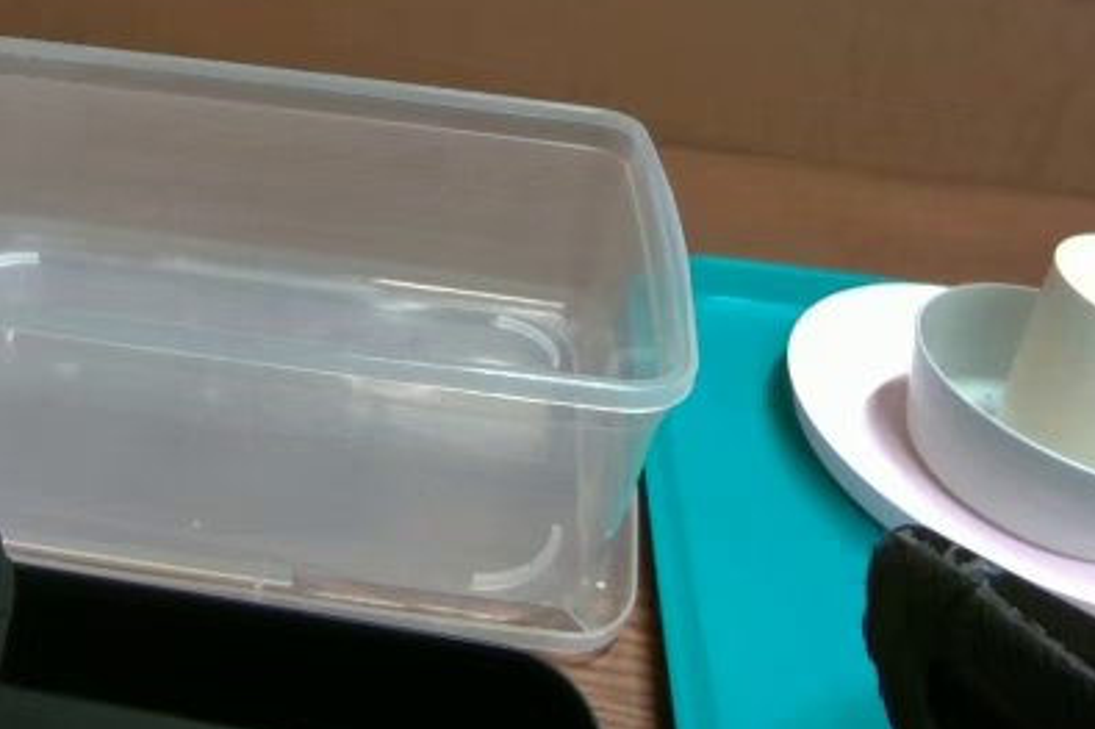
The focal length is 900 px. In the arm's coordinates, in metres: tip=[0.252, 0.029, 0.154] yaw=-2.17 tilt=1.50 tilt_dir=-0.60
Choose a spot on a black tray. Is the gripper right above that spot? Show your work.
Black tray: pixel (248, 672)
Going straight down, the gripper lands: below the image
Error right in the image ≈ -0.037 m
Error up in the image ≈ 0.080 m
Image right, in the arm's axes = (cos(yaw), sin(yaw)) = (cos(-2.17), sin(-2.17)) = (-0.564, -0.826)
Image up, in the arm's axes = (-sin(yaw), cos(yaw)) = (0.826, -0.564)
Move = error right · image right + error up · image up = -0.037 · (-0.564, -0.826) + 0.080 · (0.826, -0.564) = (0.087, -0.015) m
Target = tip + move = (0.252, 0.029) + (0.087, -0.015) = (0.339, 0.014) m
Length of the move = √(0.087² + (-0.015)²) = 0.088 m
Lined up (within 0.02 m)? 0.088 ≥ 0.02, so no
